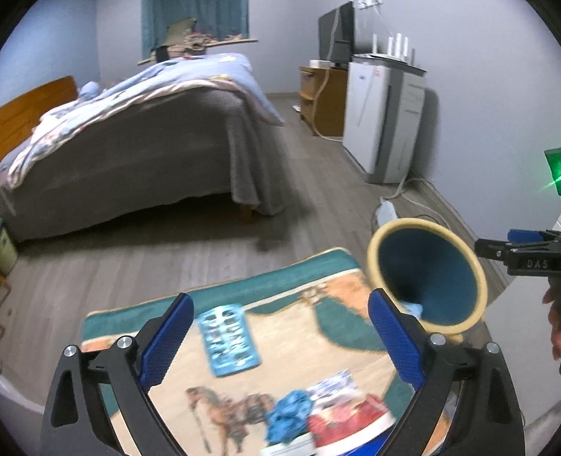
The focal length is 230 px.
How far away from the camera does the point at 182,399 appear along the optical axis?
0.213 metres

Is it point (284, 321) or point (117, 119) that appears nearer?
point (284, 321)

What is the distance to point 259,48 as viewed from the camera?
221.4 cm

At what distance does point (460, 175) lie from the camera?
684mm

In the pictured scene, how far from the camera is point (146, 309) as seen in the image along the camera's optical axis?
0.983 feet

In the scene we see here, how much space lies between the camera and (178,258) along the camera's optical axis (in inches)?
27.29

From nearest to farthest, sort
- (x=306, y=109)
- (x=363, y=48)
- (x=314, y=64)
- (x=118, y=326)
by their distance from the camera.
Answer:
1. (x=118, y=326)
2. (x=363, y=48)
3. (x=314, y=64)
4. (x=306, y=109)

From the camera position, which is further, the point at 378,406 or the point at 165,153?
the point at 165,153

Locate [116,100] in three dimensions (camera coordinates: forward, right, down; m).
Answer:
(0.513, -0.553, -0.430)

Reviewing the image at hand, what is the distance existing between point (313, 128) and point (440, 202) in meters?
0.984

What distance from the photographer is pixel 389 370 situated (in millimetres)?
230

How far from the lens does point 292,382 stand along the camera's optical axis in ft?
0.785

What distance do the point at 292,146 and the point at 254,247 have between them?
869 mm

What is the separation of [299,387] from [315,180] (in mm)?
913

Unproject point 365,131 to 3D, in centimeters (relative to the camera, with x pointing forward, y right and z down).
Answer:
(94.2, 39.9, -45.5)

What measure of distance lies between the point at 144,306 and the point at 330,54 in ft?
5.205

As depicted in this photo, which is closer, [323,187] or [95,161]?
[95,161]

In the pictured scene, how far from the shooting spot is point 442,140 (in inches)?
29.32

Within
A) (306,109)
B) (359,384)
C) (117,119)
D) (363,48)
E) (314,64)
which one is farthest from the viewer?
(306,109)

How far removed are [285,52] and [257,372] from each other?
3.202 metres

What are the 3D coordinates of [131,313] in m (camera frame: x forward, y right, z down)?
(0.291, -0.245, 0.140)

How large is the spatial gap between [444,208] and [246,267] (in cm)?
86.5

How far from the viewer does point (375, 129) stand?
85.1 centimetres
